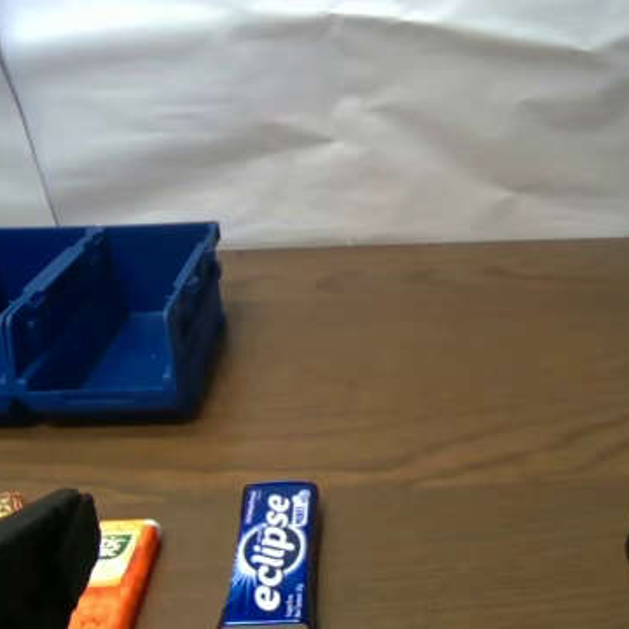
**Pushing it away from the image centre, which direction does the orange box near (114, 594) go: right or left?
1: right
2: left**
2

**From the camera's own point of view, is the orange box near (114, 594) toward its right or left?
1: left
2: right**
1

